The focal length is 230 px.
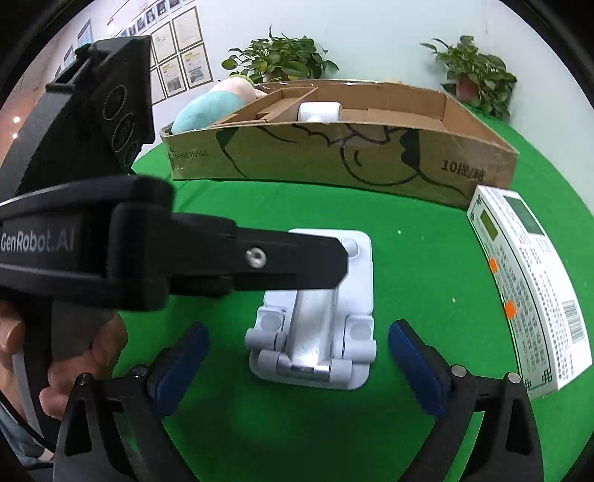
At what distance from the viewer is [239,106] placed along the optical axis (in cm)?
29.7

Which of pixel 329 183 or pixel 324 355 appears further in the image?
pixel 329 183

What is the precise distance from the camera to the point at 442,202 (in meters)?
0.20

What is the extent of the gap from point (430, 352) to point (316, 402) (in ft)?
0.23

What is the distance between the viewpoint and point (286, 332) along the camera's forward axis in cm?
12.9

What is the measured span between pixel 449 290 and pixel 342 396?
0.11 meters

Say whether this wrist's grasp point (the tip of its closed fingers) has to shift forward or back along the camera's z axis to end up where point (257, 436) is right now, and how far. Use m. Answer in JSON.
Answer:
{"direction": "back", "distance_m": 0.027}

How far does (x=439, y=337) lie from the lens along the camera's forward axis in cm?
12.4

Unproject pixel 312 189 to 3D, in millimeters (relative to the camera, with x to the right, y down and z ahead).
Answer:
(15, -72, 233)

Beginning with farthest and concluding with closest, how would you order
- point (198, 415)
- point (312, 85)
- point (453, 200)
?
point (312, 85) > point (453, 200) > point (198, 415)

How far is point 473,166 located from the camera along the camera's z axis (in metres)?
0.15

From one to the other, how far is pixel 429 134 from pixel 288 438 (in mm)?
251

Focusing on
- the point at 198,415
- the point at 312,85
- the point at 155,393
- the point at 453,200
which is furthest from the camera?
the point at 312,85

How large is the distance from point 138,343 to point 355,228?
0.21 meters

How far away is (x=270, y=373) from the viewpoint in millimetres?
116

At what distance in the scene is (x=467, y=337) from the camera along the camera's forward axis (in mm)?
119

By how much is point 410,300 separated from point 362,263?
1.72 inches

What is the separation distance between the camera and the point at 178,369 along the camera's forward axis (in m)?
0.08

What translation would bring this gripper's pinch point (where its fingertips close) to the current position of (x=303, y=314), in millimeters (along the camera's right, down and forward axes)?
(2, -5, -6)

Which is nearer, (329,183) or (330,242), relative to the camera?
(330,242)

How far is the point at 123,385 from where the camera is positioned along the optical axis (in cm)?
5.5

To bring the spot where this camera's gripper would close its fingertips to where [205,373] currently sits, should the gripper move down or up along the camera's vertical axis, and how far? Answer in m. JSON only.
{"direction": "down", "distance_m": 0.040}

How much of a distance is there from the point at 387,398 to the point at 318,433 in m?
0.04

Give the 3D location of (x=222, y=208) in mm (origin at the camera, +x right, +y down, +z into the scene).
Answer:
(-81, -53, 232)

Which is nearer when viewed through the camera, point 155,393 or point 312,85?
point 155,393

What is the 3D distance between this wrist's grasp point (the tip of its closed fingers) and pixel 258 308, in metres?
0.03

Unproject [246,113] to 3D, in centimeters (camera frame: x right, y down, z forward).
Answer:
(-7.9, -22.3, 29.4)
